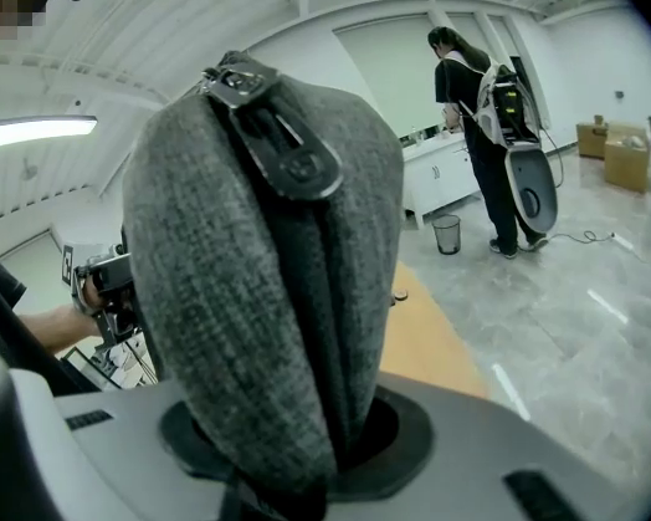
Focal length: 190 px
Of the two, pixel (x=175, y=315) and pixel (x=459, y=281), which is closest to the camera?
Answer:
Pixel (x=175, y=315)
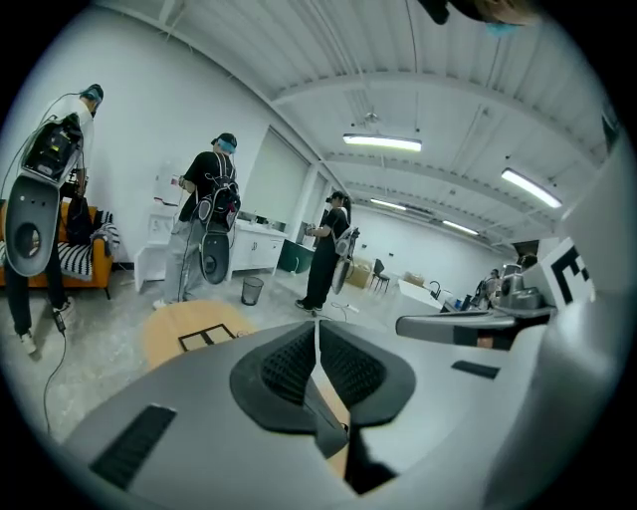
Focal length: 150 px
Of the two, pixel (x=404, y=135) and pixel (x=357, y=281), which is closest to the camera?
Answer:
Pixel (x=404, y=135)
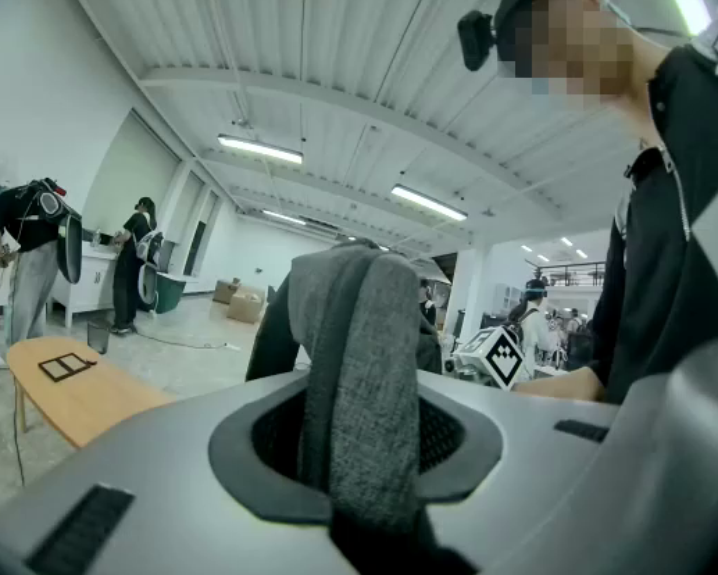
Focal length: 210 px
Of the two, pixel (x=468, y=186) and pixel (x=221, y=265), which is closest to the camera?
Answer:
Pixel (x=468, y=186)
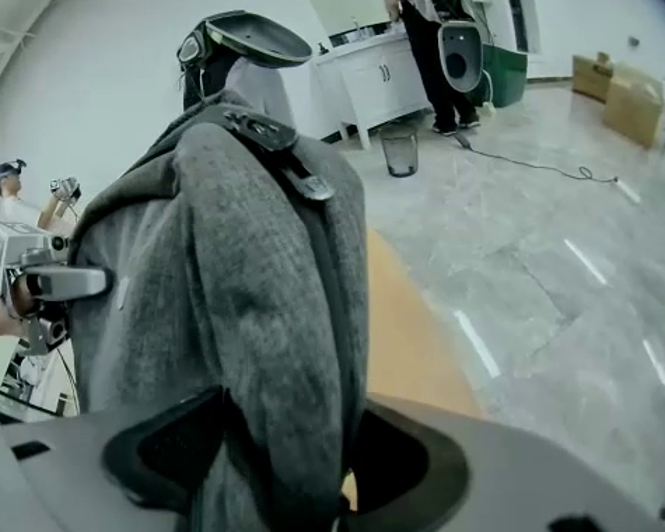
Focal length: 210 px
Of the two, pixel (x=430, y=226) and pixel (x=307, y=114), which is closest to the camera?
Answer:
Pixel (x=430, y=226)
